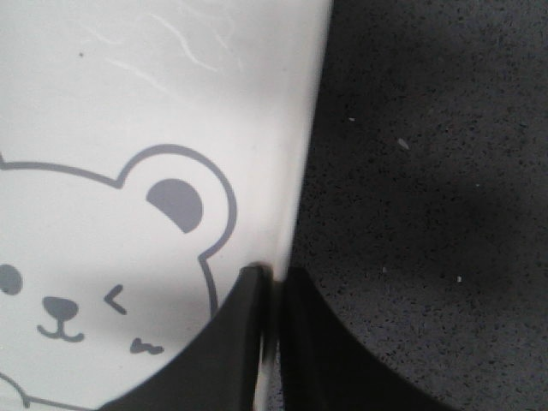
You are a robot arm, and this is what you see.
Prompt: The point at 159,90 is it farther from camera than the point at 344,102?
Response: no

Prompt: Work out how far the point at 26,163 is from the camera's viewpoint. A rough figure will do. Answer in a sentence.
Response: The point at 26,163 sits about 5 inches away.

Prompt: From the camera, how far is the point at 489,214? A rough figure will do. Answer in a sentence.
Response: The point at 489,214 sits about 9 inches away.

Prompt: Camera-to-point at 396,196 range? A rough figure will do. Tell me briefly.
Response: 9 inches.

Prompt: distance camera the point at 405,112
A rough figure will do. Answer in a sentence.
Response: The camera is 9 inches from the point at 405,112.

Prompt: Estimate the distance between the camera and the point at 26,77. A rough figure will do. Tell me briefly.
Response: Close to 5 inches.

